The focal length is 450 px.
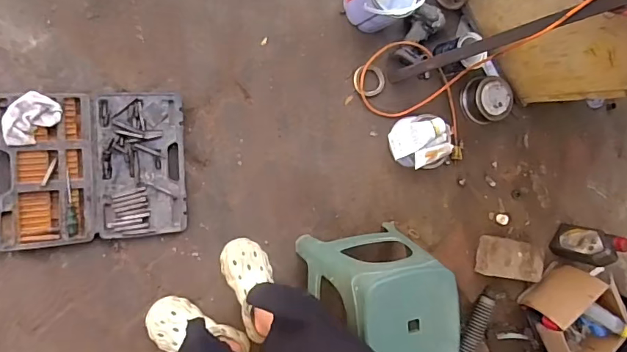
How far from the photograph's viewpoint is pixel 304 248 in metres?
1.231

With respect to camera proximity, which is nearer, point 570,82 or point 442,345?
point 442,345

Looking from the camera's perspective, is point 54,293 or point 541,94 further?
point 541,94

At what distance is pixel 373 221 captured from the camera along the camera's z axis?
1.355 metres

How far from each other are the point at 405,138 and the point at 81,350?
3.185 ft

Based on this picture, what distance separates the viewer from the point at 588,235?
1.449 m

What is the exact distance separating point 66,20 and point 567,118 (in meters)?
1.568

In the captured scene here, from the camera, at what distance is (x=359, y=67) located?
1.274 metres

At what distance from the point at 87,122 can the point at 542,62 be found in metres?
1.221

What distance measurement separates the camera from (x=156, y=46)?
1096mm

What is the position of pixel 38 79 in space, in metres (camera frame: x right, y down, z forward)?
(-0.623, -0.221, 1.013)

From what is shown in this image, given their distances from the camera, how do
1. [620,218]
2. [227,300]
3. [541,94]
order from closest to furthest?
[227,300] < [541,94] < [620,218]

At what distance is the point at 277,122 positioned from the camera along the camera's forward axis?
3.996ft

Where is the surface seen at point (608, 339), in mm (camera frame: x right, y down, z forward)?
(978, 540, 1513)

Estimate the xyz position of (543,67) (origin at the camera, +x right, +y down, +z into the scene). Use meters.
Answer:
(0.670, -0.318, 1.261)

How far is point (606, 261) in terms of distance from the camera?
143.0 centimetres

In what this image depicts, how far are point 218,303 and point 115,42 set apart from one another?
701 mm

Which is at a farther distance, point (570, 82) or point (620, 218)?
point (620, 218)

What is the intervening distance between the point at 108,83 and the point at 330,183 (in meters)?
0.635

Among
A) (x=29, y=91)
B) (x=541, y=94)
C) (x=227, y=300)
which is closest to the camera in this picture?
(x=29, y=91)

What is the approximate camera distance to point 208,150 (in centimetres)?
116.1

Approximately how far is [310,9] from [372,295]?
777 mm

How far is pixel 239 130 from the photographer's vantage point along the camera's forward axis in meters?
1.189
